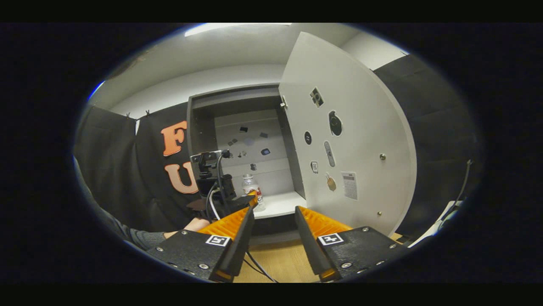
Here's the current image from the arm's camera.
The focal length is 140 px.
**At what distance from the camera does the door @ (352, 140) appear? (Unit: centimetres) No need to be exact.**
Roughly 19 cm

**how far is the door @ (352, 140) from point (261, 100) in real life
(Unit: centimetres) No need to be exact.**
Roughly 50 cm

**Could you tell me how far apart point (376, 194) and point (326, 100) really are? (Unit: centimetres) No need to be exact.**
Roughly 21 cm

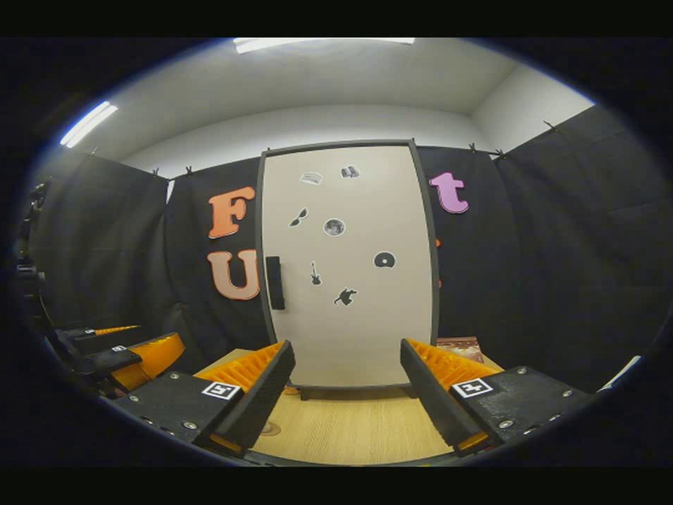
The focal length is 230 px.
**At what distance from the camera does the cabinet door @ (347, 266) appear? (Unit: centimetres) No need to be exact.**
Roughly 53 cm

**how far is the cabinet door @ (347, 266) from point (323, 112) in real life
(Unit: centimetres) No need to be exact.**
Roughly 172 cm

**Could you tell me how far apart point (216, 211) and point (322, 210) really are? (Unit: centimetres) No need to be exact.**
Roughly 92 cm

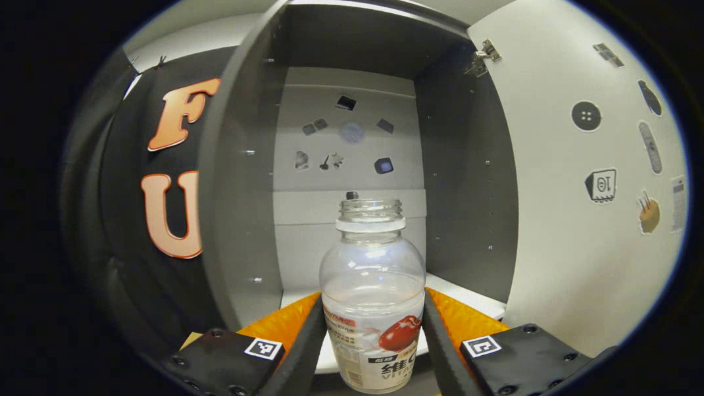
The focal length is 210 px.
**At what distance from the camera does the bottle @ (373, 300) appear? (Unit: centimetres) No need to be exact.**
Roughly 9 cm

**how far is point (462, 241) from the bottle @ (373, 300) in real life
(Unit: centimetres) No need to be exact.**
Roughly 34 cm

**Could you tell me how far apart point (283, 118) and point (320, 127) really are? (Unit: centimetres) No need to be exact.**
Roughly 9 cm

